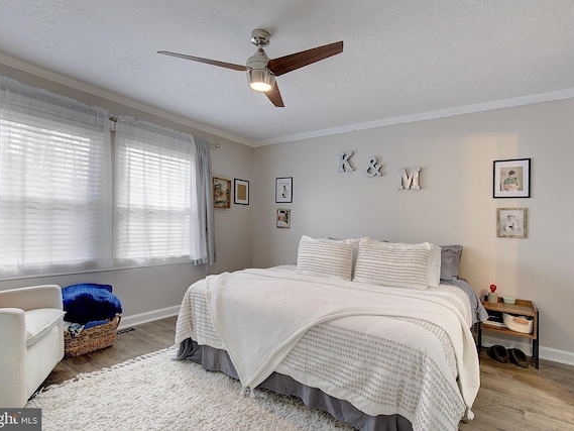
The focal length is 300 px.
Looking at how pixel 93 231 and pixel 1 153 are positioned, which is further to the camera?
pixel 93 231

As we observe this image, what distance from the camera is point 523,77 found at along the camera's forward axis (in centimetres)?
249

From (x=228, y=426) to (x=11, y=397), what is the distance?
1227mm

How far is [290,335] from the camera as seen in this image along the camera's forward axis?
1.88 m

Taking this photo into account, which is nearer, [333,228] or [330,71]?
[330,71]

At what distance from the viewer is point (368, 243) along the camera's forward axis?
299 centimetres

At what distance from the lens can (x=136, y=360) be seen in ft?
8.49

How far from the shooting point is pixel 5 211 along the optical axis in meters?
2.52

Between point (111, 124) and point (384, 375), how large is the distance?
333 cm

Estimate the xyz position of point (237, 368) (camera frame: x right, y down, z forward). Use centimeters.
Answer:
(-34, 105, 210)

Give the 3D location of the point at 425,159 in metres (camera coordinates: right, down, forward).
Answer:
(1.56, -0.63, 3.39)

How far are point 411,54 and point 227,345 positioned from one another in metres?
2.51

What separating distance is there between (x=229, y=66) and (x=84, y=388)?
2398mm

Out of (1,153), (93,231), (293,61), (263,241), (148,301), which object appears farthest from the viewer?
(263,241)

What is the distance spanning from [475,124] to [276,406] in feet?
10.4

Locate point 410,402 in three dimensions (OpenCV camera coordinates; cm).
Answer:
(60, 91, 147)

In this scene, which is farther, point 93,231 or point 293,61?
point 93,231

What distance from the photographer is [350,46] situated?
2.17m

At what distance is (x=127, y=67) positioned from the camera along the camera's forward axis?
2.57 metres

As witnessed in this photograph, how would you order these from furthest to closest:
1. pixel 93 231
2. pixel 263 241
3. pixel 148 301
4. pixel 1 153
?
1. pixel 263 241
2. pixel 148 301
3. pixel 93 231
4. pixel 1 153

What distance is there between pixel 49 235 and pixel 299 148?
9.96 ft

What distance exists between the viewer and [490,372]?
2.47 metres

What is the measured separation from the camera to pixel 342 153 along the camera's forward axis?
3.97 metres
